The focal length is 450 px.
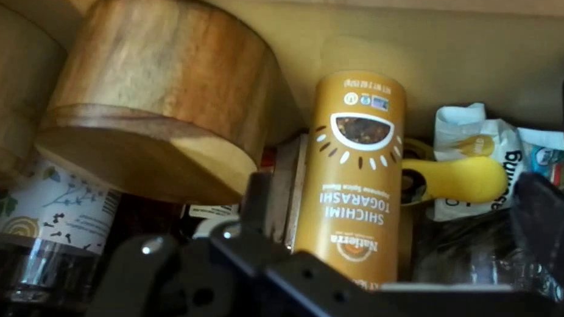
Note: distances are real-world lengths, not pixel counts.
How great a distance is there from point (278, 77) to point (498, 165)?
0.434 ft

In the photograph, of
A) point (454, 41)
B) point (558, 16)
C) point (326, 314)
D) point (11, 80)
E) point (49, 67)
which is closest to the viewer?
point (326, 314)

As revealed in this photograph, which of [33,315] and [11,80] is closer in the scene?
[11,80]

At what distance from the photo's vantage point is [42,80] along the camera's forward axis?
0.232 m

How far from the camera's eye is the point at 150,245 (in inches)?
4.27

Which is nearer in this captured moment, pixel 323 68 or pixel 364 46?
pixel 364 46

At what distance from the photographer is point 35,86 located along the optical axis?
22.8 cm

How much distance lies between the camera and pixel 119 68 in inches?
6.79

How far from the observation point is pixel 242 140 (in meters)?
0.188

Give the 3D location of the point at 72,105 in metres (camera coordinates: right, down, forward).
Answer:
(-0.078, -0.020, 0.172)

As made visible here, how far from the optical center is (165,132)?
0.551 ft

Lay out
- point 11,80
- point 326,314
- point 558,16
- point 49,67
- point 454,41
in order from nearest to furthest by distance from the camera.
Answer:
point 326,314 → point 558,16 → point 454,41 → point 11,80 → point 49,67

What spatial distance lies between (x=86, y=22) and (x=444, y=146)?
191 millimetres

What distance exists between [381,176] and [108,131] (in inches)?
4.51

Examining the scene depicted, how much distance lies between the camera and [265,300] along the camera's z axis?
96mm

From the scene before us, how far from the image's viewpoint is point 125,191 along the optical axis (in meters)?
0.236

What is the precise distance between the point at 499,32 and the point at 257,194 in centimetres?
11.9

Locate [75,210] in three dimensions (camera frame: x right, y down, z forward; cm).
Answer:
(-11.8, 3.0, 26.6)

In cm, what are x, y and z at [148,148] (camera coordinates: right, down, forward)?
(-5.1, -0.4, 17.7)

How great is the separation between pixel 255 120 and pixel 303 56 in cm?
4.2

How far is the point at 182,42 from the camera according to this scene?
179mm

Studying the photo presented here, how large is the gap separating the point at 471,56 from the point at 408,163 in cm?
8.0

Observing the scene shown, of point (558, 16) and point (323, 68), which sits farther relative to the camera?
point (323, 68)
